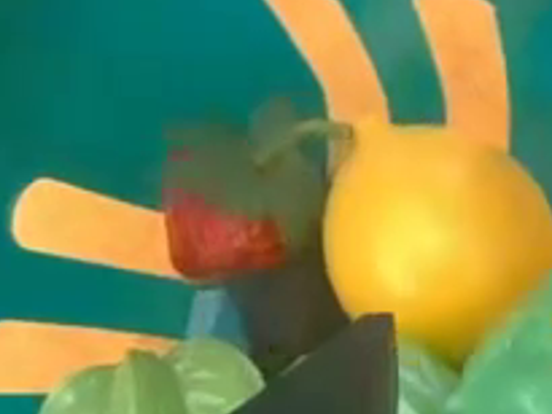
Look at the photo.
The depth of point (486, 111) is 16.7 cm.
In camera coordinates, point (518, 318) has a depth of 12.2 cm.
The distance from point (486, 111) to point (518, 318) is 5.7 cm.
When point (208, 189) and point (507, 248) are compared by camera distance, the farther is point (208, 189).
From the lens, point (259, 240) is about 18.3 cm away.
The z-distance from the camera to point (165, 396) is 16.2 cm.
